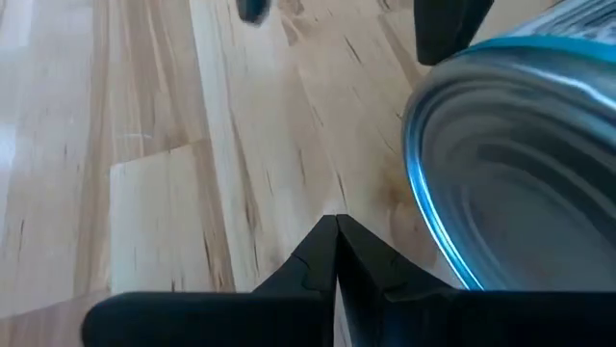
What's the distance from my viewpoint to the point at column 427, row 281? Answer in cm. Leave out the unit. 6.2
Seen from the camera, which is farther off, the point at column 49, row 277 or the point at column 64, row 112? point at column 64, row 112
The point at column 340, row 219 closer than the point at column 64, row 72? yes
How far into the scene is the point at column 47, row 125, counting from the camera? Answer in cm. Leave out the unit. 14.0
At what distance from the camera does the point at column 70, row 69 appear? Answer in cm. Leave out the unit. 15.3
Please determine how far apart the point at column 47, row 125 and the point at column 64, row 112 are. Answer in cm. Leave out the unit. 0.9
